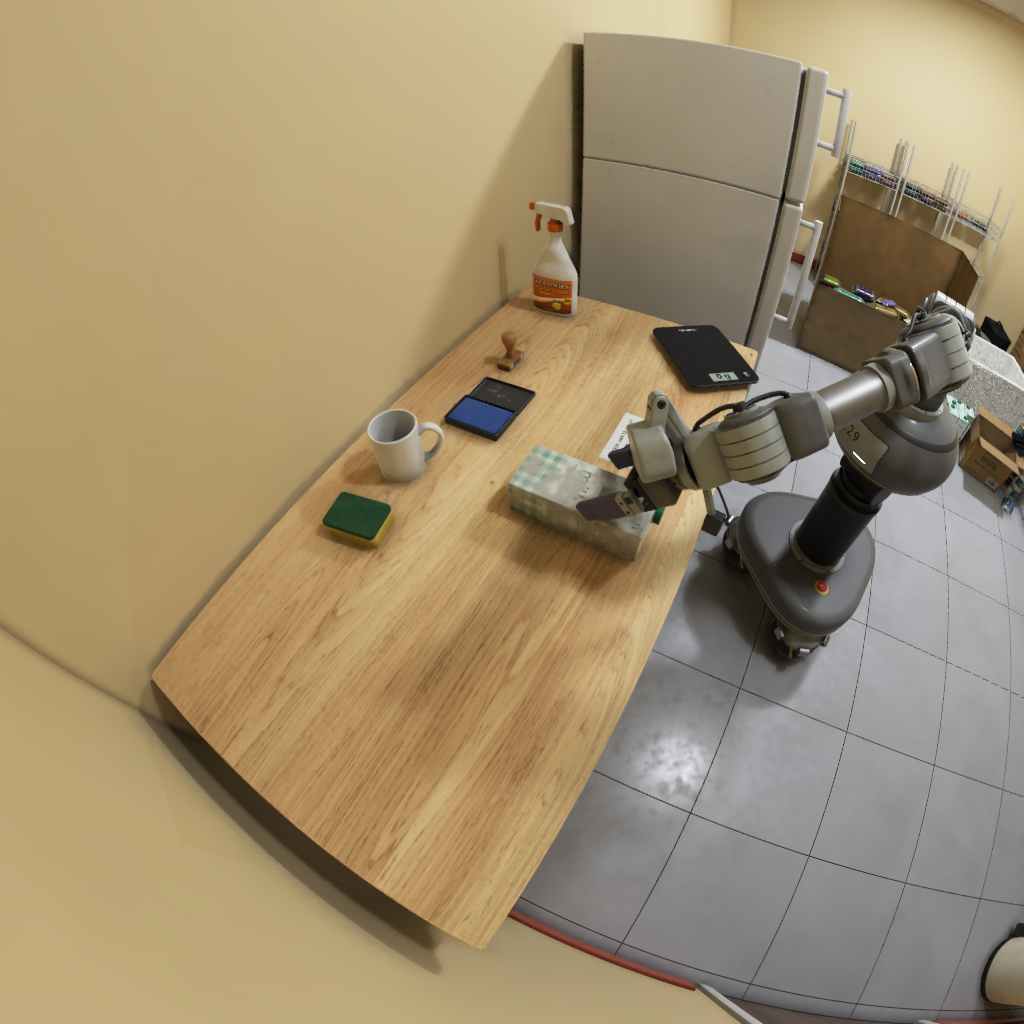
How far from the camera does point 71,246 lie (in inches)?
12.01

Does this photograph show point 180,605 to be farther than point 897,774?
No

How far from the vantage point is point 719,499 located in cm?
171.1

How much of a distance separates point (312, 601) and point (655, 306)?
48.73 inches

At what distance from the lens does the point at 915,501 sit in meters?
1.655

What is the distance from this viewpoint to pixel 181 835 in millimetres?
347

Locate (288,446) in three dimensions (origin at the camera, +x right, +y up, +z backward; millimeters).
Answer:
(-361, 106, -733)

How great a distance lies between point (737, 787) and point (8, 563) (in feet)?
5.190

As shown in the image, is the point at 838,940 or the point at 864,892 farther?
the point at 864,892

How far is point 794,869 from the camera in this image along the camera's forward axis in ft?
3.055

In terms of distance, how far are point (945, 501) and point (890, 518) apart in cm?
44.5

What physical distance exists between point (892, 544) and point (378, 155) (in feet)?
6.795

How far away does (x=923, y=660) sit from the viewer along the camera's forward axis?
124.1 centimetres

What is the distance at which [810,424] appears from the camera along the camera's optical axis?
43.6 centimetres

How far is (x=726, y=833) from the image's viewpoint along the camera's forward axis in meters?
1.030

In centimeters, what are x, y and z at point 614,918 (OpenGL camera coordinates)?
(25.9, -102.6, -92.1)

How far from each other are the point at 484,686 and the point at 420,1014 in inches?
15.48

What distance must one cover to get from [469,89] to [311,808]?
118.4cm

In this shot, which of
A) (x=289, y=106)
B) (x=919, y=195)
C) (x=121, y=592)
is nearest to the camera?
(x=289, y=106)

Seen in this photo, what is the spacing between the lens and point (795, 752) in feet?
3.742

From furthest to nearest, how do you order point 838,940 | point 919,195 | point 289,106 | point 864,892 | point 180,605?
point 919,195 > point 864,892 > point 838,940 > point 180,605 > point 289,106

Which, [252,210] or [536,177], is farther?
[536,177]

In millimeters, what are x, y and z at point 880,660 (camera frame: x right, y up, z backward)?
(1236, -498, -1270)
